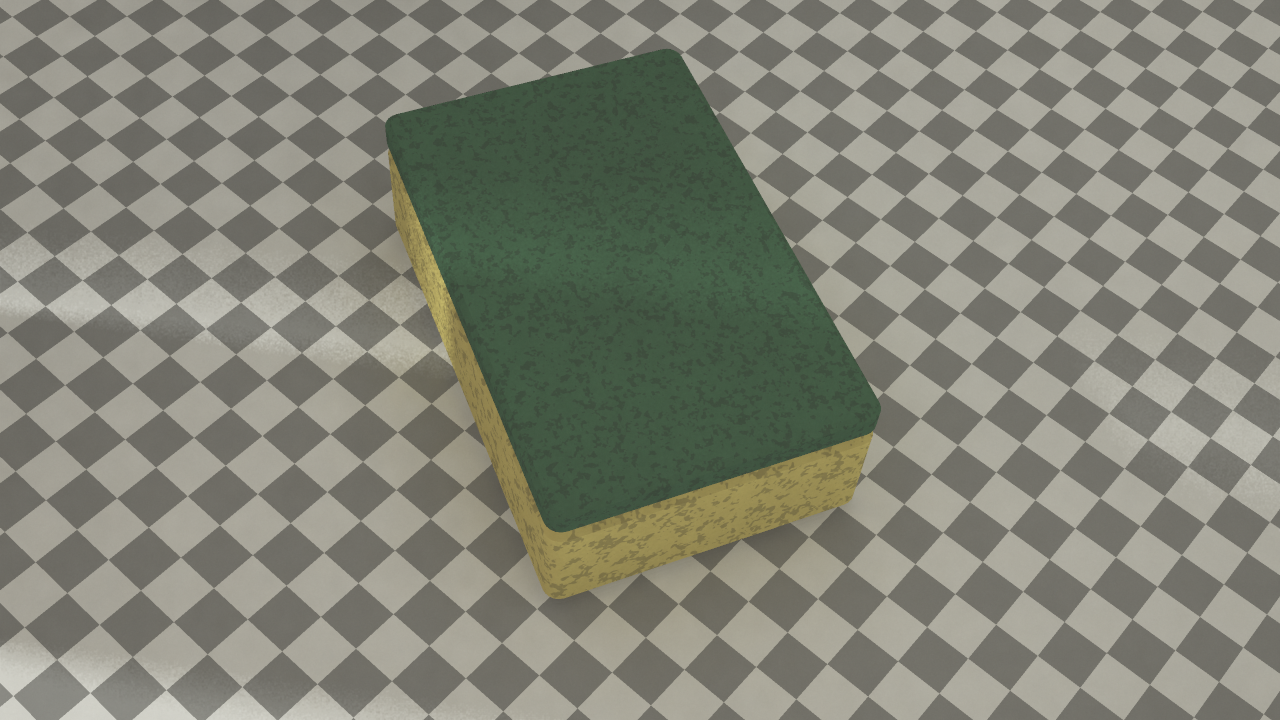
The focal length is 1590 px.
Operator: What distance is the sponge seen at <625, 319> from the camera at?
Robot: About 25.5 centimetres.
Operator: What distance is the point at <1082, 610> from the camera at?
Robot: About 26.3 centimetres.
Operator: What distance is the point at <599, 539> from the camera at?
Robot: About 24.4 centimetres.
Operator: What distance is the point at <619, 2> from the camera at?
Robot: About 34.0 centimetres.
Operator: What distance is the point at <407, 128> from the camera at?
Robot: About 27.6 centimetres.
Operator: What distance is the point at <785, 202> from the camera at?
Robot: About 31.0 centimetres.
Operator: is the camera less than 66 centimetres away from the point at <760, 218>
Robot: Yes.
